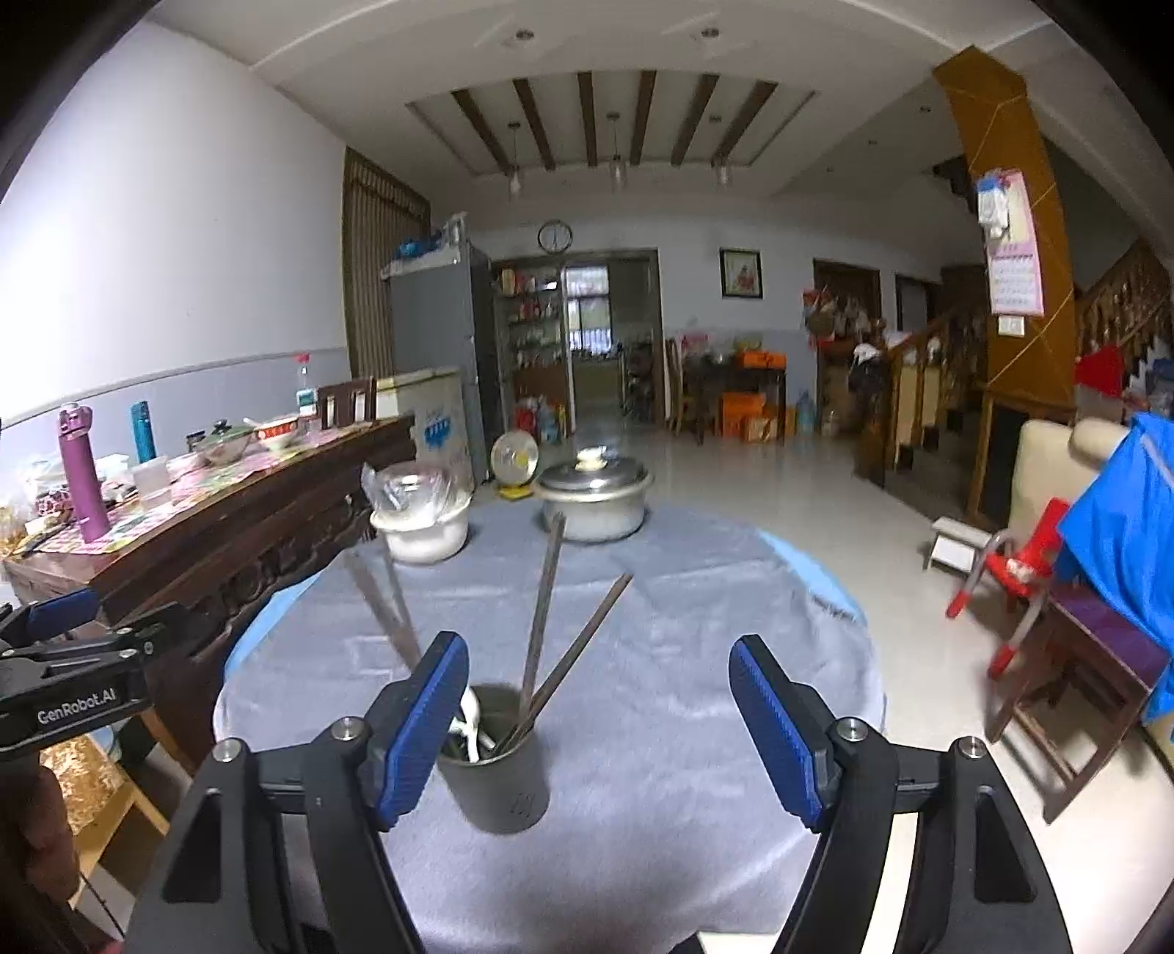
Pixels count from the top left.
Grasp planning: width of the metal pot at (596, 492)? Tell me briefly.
Looks like 198 mm.
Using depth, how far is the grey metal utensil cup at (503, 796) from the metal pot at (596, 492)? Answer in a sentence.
They're about 527 mm apart.
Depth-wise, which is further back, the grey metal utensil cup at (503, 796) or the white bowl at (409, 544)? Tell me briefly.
The white bowl, I'd say.
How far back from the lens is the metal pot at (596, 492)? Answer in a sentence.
I'd say 728 mm.
